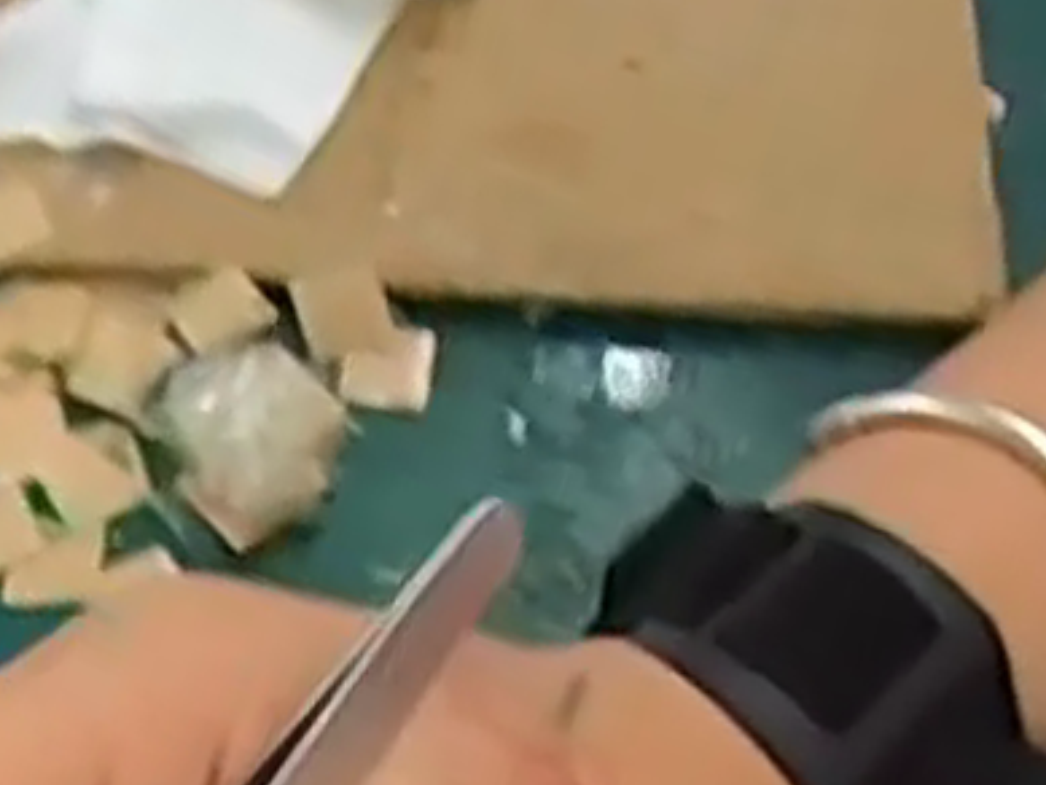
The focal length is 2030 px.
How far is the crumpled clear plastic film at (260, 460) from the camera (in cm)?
33.4
